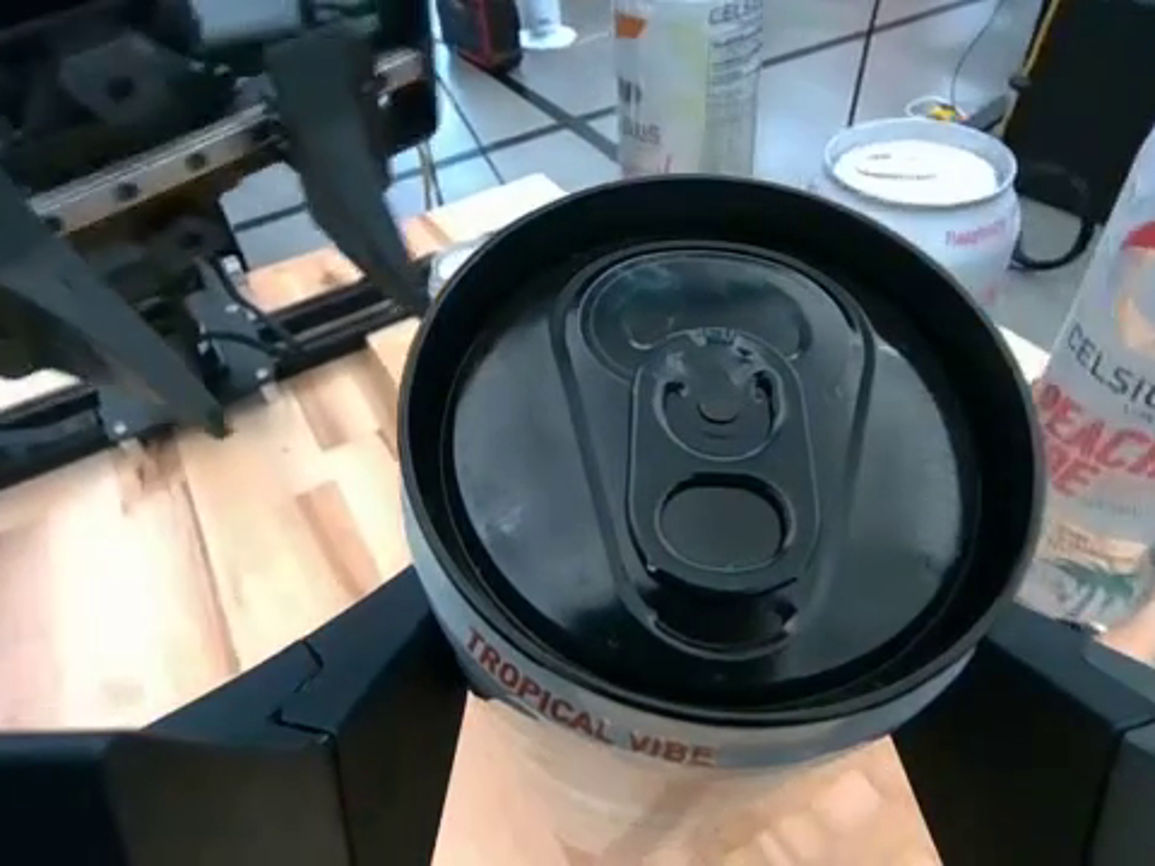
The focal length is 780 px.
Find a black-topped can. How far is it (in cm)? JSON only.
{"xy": [723, 467], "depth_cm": 7.3}
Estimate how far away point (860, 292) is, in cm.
8.8
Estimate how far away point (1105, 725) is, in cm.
6.0
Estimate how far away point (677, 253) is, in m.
0.087
